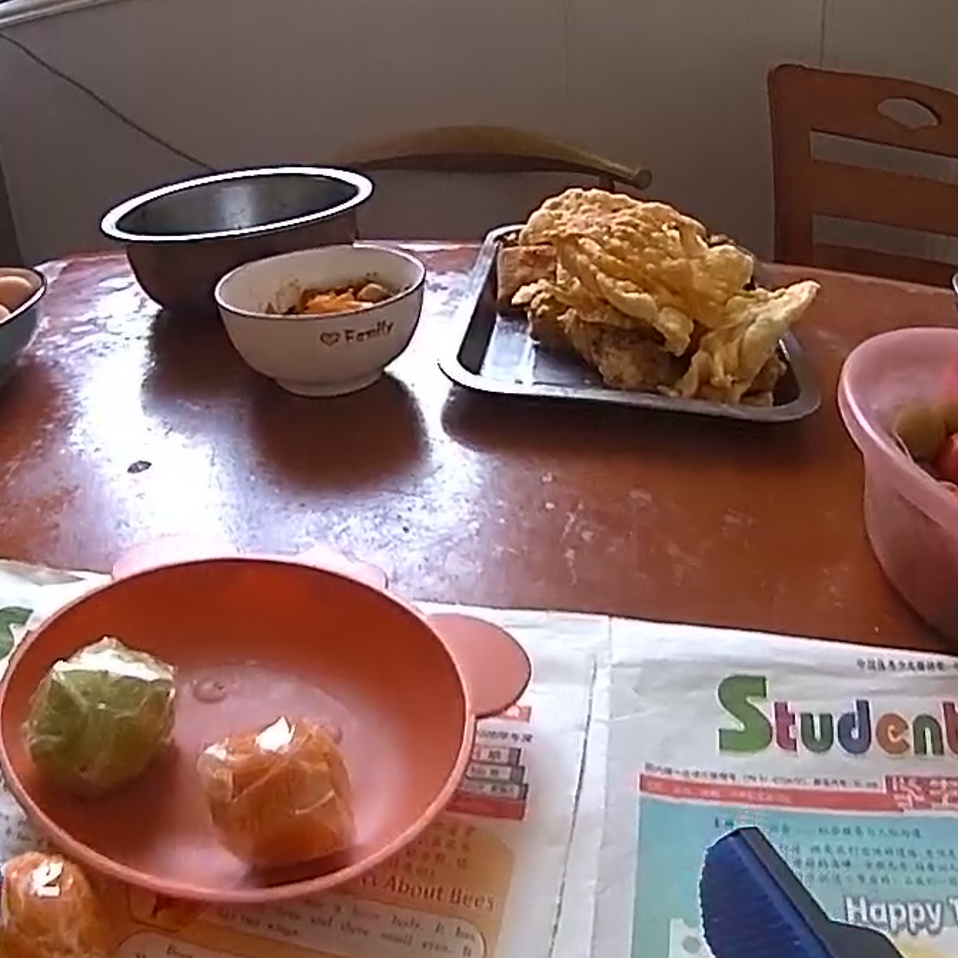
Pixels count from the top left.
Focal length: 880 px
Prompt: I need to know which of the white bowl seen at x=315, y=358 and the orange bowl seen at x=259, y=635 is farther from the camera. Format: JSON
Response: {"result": "white bowl"}

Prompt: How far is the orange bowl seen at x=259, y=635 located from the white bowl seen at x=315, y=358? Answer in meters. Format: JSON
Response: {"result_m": 0.182}

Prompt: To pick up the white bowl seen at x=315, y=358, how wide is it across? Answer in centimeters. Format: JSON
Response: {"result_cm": 10.1}

